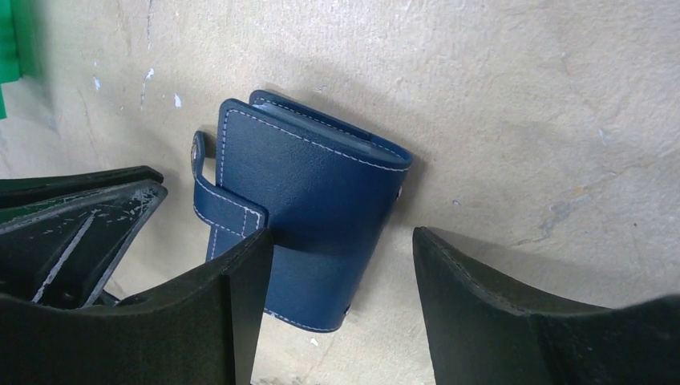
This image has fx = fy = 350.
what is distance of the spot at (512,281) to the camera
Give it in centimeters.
around 8.9 cm

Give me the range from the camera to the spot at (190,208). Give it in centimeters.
around 22.3 cm

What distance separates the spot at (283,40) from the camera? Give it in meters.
around 0.143 m

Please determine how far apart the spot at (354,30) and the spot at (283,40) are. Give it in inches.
around 1.3 in

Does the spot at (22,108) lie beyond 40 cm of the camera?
no

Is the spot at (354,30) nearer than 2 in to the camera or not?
no

